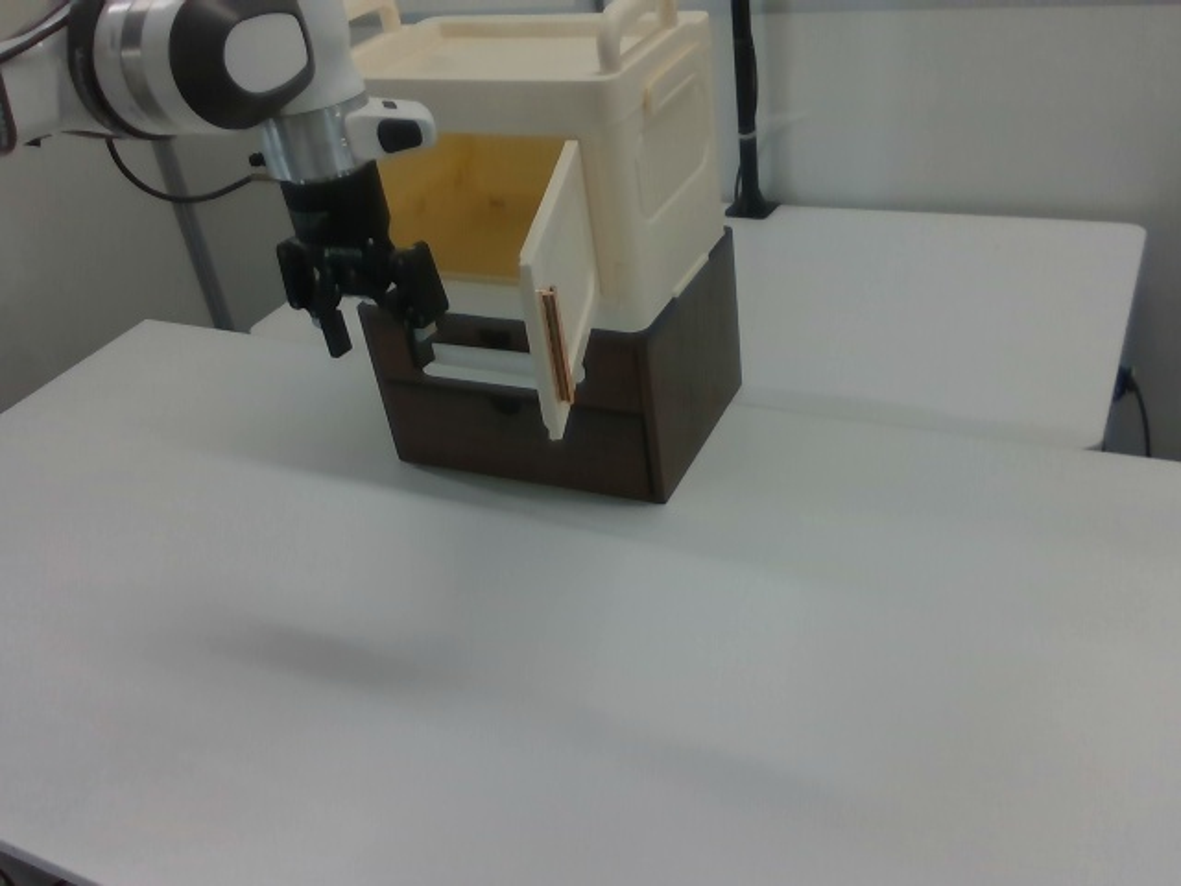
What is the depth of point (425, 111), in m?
0.841
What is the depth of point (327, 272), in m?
0.893
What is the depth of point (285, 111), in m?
0.810
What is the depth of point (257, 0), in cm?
72.1
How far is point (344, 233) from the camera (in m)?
0.850
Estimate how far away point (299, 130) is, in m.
0.803
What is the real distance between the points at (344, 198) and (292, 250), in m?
0.101
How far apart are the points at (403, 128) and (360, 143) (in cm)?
3.4
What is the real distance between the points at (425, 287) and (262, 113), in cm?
18.2
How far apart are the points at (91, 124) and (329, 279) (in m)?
0.206
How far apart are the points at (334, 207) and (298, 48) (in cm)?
12.6
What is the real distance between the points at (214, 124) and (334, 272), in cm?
18.6
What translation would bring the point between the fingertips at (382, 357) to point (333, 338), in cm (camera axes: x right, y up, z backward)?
-4.4, 1.6, -0.8
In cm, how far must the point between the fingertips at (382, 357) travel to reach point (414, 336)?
5.7
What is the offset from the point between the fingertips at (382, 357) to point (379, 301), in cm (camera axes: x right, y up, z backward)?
0.8, 3.9, 5.9
